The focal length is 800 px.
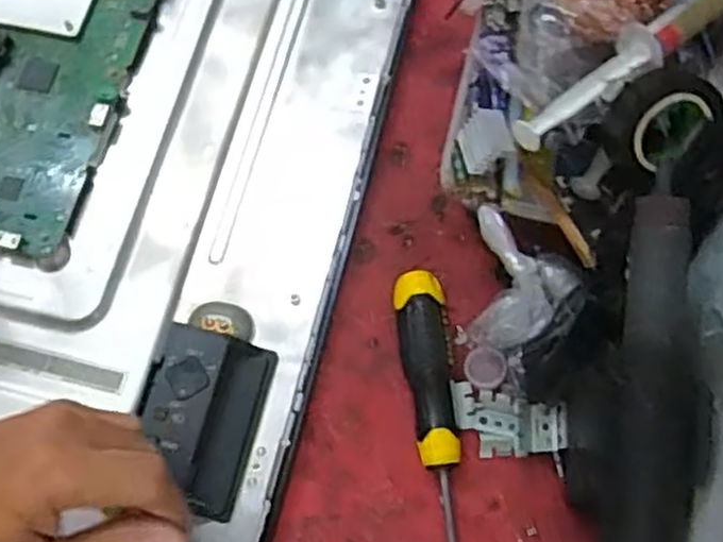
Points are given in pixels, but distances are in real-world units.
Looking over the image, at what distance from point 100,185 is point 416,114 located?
19.8 cm

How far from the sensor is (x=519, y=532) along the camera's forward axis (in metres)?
0.42

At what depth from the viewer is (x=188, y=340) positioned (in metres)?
0.42

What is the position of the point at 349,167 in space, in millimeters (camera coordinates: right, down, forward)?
(-7, -62, 476)

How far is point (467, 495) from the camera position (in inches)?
16.94

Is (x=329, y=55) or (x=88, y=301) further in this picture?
(x=329, y=55)

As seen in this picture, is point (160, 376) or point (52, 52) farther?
point (52, 52)

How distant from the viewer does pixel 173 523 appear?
319 millimetres

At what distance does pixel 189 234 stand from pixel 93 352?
8.6 centimetres

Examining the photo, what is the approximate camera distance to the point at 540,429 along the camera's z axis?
0.42 meters

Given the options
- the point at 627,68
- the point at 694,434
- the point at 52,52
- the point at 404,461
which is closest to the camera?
the point at 694,434

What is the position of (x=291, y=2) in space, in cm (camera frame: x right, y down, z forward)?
(-4.5, -17.5, 51.8)

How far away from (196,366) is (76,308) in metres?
0.09

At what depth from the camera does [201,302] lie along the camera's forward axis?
44.7cm

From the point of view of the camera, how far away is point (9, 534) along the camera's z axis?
0.29 metres

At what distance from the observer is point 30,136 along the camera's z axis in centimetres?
47.7

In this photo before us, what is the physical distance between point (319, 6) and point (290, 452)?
28.0 cm

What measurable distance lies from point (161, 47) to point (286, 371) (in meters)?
0.23

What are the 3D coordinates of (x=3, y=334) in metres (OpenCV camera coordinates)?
(-0.202, 0.036, 0.450)

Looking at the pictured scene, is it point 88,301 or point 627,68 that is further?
point 88,301

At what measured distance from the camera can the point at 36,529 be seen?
306 millimetres

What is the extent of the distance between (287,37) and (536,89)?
168mm

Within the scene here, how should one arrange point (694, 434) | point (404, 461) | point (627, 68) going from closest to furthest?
point (694, 434)
point (627, 68)
point (404, 461)
